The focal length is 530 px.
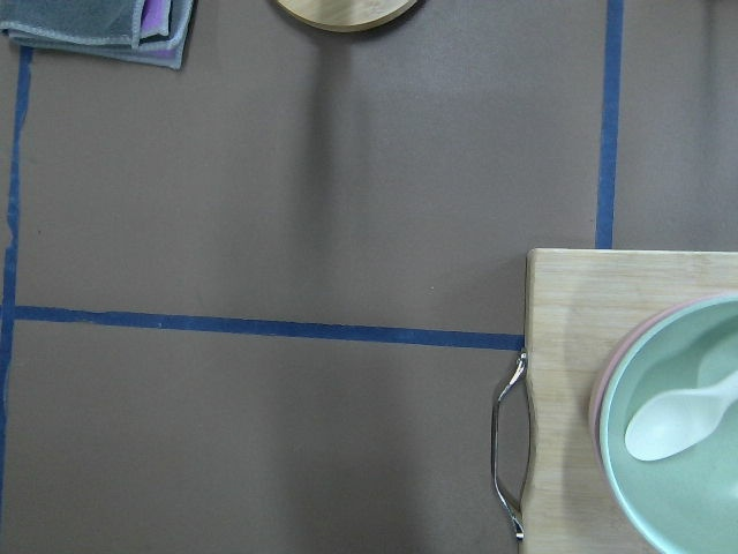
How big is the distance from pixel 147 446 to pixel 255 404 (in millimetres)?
82

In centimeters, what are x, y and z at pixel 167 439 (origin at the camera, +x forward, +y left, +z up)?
(36.3, 13.8, -11.2)

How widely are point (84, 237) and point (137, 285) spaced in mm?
52

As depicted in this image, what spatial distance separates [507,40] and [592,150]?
0.089 m

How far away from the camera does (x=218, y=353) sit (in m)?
0.361

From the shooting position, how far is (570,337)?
0.322 m

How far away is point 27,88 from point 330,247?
0.248 m

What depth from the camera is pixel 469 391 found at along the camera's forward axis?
343 millimetres

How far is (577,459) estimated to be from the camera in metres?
0.320

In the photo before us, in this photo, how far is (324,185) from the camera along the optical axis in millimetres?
355

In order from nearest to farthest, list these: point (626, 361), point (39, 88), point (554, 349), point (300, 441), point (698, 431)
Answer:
point (626, 361), point (698, 431), point (554, 349), point (300, 441), point (39, 88)

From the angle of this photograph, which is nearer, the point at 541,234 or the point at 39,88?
the point at 541,234

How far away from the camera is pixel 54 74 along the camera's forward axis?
0.376 m

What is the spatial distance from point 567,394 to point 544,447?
35 mm

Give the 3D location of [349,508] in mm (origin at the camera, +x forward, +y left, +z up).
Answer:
(350, 13, -153)

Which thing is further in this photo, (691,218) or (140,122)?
(140,122)

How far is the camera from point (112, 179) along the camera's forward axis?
1.216ft

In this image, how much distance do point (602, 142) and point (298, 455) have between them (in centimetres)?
28.2

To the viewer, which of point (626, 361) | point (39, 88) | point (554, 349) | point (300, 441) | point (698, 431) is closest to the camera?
point (626, 361)

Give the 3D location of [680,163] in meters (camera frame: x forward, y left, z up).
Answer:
(0.333, -0.194, 0.070)

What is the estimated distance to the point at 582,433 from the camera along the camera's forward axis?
0.320m

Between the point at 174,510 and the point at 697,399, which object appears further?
the point at 174,510

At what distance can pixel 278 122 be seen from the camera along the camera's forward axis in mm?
360
